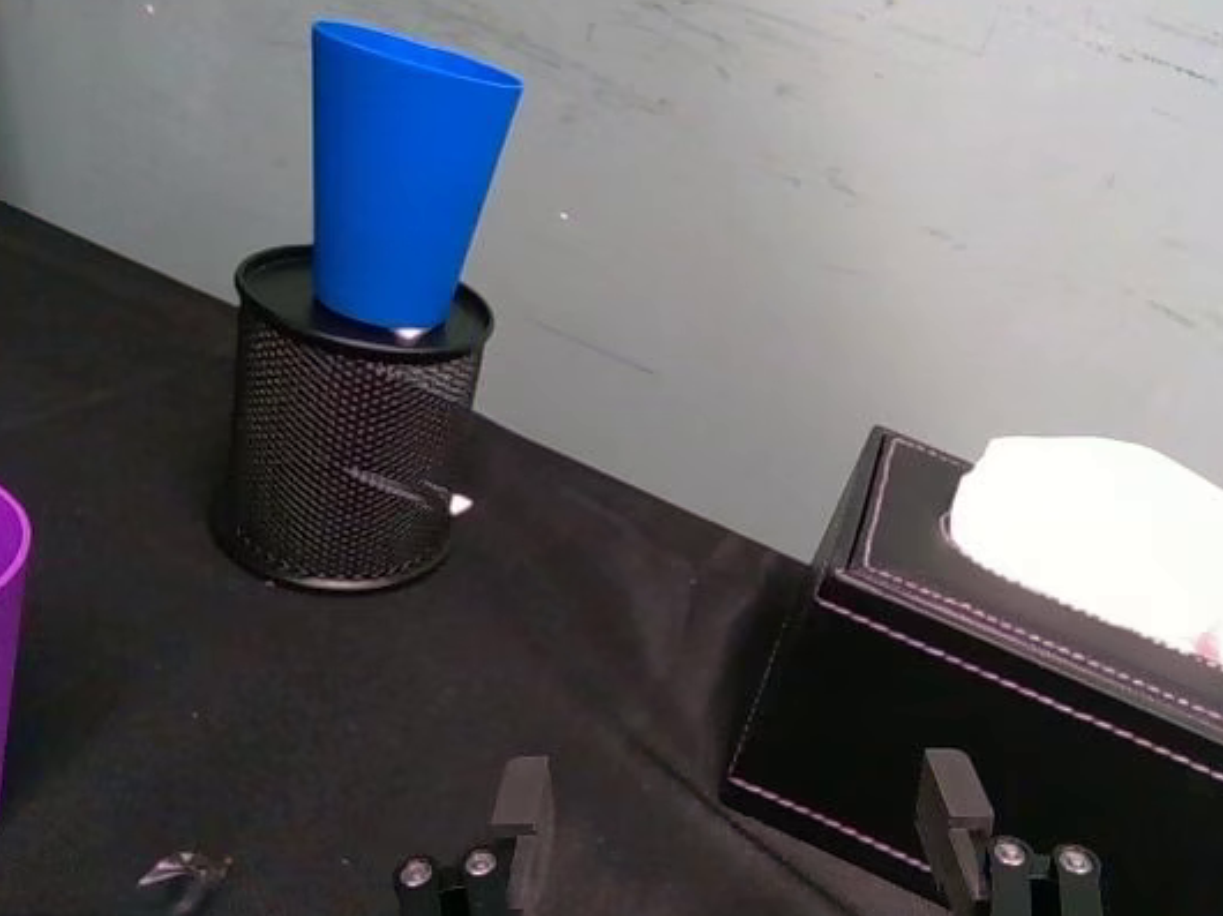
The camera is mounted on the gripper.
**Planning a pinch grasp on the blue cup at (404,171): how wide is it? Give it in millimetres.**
52

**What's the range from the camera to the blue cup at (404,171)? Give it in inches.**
10.3

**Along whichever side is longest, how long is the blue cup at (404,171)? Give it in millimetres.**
93

